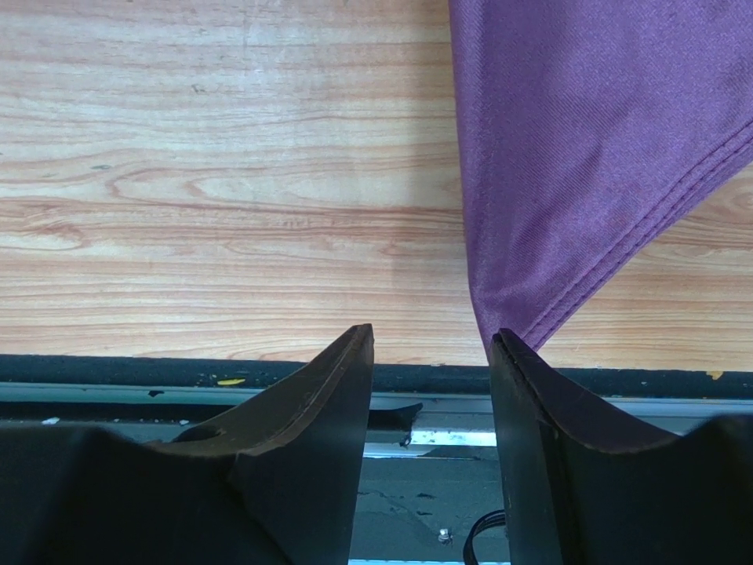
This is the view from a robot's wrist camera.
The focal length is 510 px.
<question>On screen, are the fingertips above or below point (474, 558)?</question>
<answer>above</answer>
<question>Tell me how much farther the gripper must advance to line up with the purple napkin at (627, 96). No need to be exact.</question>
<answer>0.04m</answer>
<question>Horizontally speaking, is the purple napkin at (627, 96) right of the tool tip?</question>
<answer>yes</answer>
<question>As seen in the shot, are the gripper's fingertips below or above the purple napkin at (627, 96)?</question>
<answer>below</answer>
